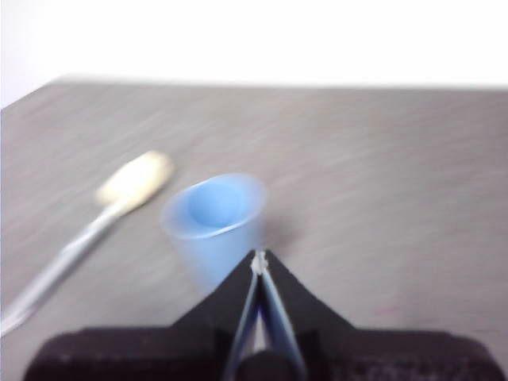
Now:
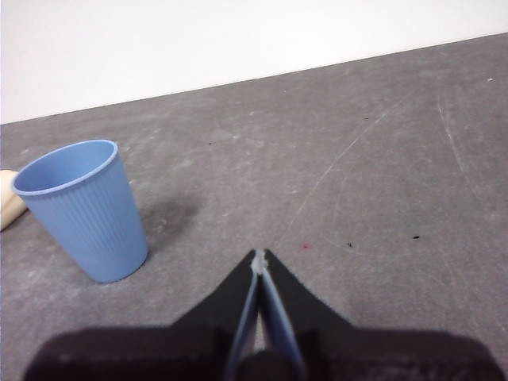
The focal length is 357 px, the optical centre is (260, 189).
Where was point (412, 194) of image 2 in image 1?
[488, 284]
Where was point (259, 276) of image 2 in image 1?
on the gripper
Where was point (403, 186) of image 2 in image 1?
[482, 272]
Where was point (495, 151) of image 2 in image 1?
out of view
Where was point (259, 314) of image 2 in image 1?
on the gripper
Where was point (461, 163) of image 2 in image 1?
out of view
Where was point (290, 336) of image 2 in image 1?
on the gripper
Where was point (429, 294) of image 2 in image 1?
out of view
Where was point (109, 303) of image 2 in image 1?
hidden
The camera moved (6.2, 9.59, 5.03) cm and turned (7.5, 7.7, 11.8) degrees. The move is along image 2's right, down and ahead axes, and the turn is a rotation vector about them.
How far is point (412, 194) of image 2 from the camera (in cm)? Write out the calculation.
Match in image 1: (488, 284)
Lens distortion: small
Corrected for the turn = (488, 284) rotated by (-7.5, -7.7, -11.8) degrees = (450, 284)
Disparity in y = 284 - 194 = 90 px
Pixels from centre = 284 - 189 = 95 px
Depth = (focal length * move down - pixels from centre * move ahead) / disparity = (357 * 9.59 - 95 * 5.03) / 90 = (3423.63 - 477.85) / 90 = 2945.78 / 90 = 32.7 cm
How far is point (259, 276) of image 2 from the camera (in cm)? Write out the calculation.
Match in image 1: it moves with the camera, so can't triangulate
Depth ~ 11.1 cm
